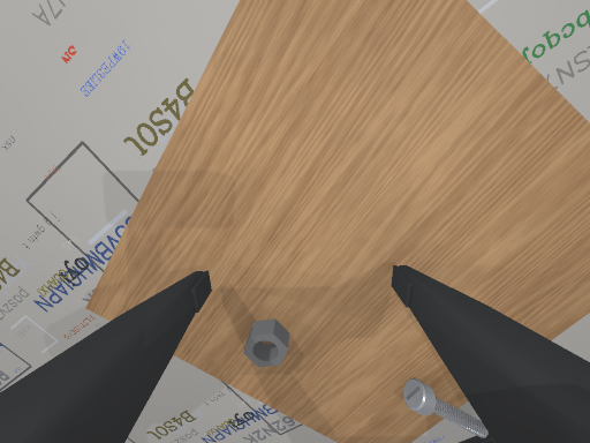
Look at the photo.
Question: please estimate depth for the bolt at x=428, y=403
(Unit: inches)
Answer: 5.9 in

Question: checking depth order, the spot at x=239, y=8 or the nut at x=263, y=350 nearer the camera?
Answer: The spot at x=239, y=8

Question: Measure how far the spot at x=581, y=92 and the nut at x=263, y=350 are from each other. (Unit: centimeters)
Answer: 22.4 cm

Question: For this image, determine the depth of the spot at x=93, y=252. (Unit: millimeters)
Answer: 146 mm

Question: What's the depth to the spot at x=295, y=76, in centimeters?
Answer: 11.2 cm

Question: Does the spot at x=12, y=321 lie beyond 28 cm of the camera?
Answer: Nope

